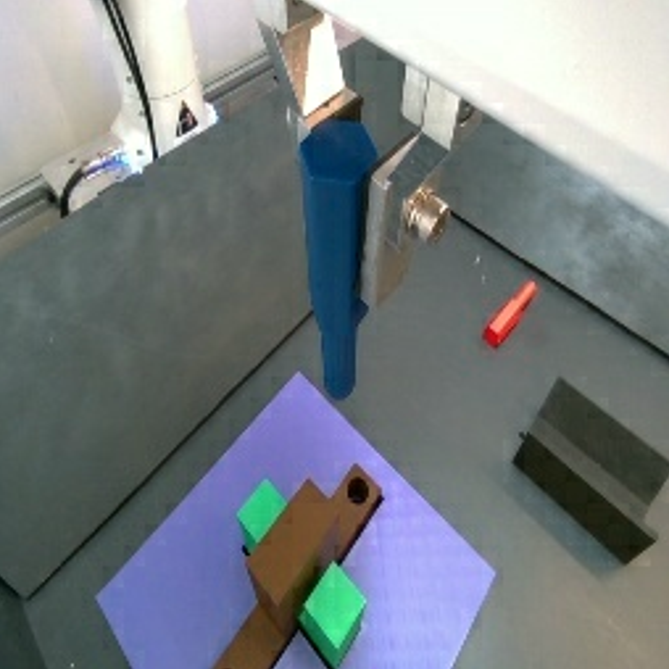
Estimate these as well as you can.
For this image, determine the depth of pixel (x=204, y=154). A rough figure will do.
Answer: 0.46 meters
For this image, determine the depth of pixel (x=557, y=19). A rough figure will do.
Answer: 0.06 meters
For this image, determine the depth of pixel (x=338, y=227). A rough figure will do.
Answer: 0.12 meters
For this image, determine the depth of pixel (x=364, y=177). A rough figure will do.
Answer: 0.12 meters
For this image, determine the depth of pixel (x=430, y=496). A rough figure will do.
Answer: 0.43 meters
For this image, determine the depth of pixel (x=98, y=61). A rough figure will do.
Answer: 0.76 meters
